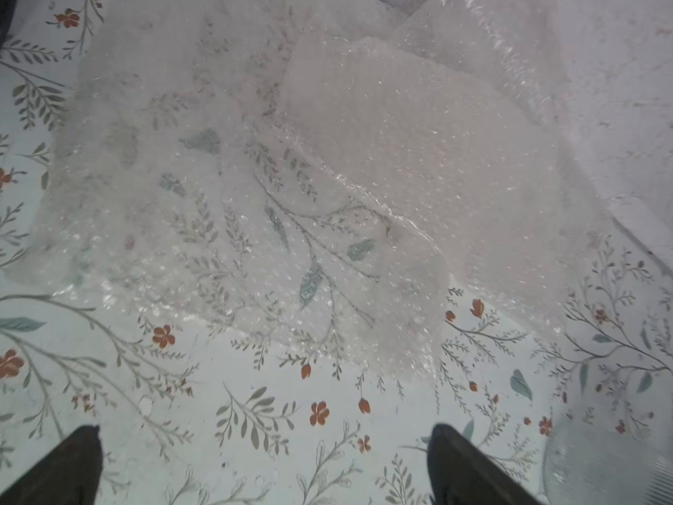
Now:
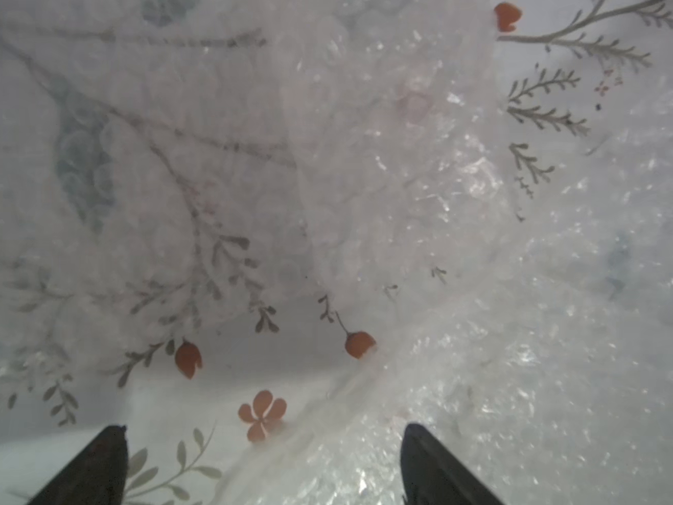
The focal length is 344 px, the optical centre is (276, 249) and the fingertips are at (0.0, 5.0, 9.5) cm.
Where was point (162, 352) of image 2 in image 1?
[304, 363]
